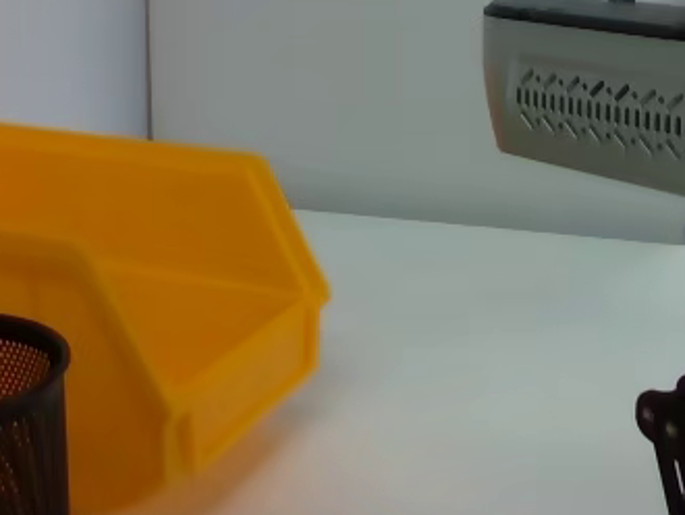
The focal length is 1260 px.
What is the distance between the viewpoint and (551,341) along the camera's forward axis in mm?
685

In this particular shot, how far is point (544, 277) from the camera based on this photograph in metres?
0.785

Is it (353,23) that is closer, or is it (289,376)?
(289,376)

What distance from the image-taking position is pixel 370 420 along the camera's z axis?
591 mm

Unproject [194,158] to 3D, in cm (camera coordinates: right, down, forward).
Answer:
(-6.7, -4.5, 57.3)

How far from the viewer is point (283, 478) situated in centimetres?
53.9

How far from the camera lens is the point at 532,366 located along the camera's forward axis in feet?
2.146

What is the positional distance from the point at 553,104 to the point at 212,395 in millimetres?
193

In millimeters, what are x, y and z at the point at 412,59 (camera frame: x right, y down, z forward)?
(48, -139, 877)

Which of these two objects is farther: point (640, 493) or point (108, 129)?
point (108, 129)

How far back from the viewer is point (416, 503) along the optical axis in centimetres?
52.1

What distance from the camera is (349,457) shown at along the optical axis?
558 mm

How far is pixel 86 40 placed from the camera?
83.0 cm

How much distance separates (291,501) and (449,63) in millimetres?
432

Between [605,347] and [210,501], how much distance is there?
0.839 feet

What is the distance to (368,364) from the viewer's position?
2.146 ft

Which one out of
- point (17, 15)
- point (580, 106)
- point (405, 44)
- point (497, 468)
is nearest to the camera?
point (580, 106)

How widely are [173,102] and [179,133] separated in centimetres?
2.4

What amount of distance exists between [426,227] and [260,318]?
32.4 centimetres

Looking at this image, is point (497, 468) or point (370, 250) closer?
point (497, 468)

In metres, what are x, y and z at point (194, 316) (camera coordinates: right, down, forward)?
(-0.068, 0.027, 0.589)

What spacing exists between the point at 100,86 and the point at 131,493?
439 millimetres

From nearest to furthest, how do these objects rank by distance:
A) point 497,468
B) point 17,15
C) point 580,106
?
point 580,106 → point 497,468 → point 17,15
